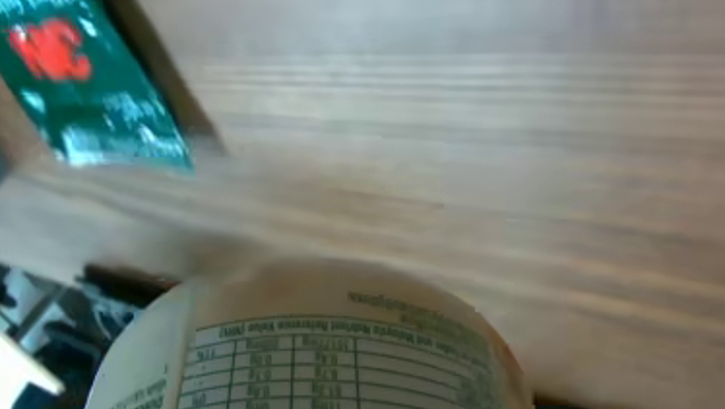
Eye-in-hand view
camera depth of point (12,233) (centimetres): 63.5
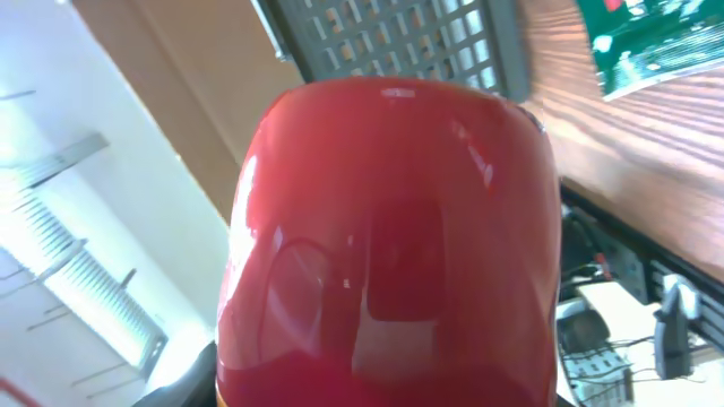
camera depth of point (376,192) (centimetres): 6.4
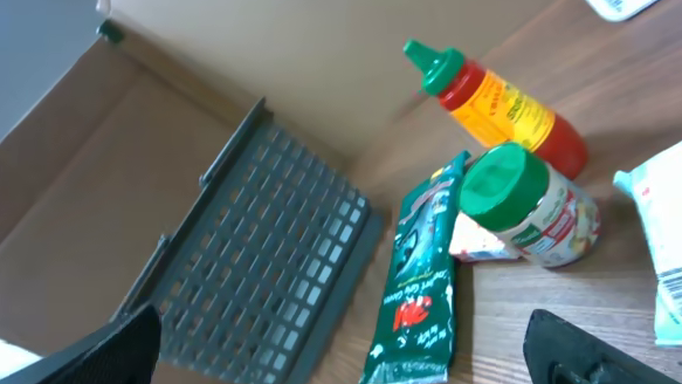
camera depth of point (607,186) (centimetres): 29.0
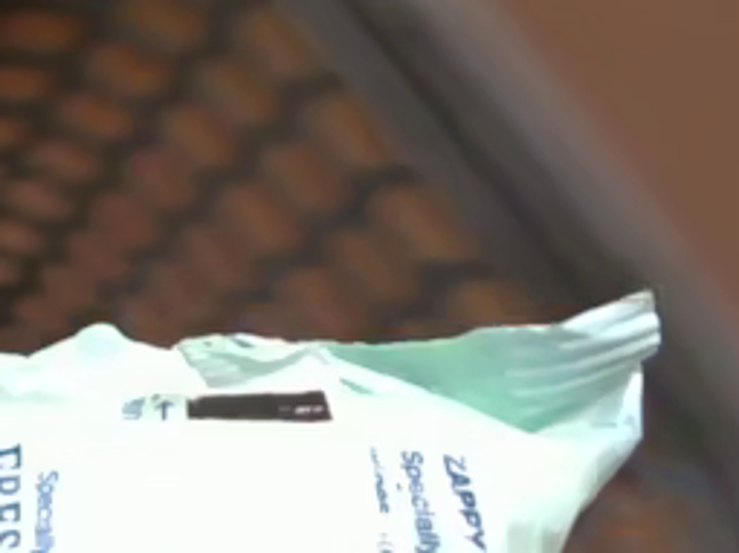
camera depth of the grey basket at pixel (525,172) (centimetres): 26.5
